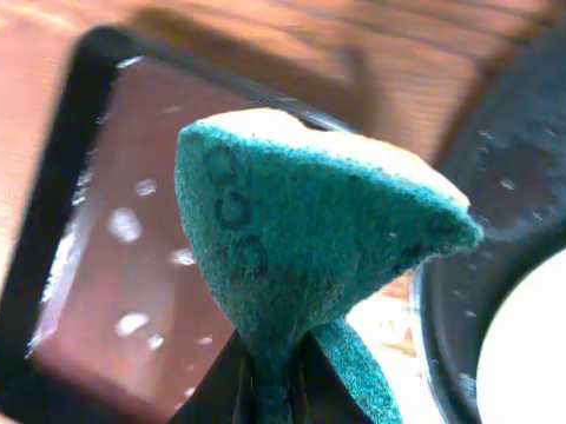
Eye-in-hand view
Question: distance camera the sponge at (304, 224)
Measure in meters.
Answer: I'd estimate 0.078m.

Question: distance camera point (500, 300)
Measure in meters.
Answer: I'd estimate 0.229m.

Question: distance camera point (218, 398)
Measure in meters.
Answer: I'd estimate 0.061m.

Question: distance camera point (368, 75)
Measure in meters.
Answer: I'd estimate 0.224m.

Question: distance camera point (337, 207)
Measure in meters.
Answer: I'd estimate 0.078m.

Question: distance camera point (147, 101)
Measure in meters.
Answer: I'd estimate 0.245m.

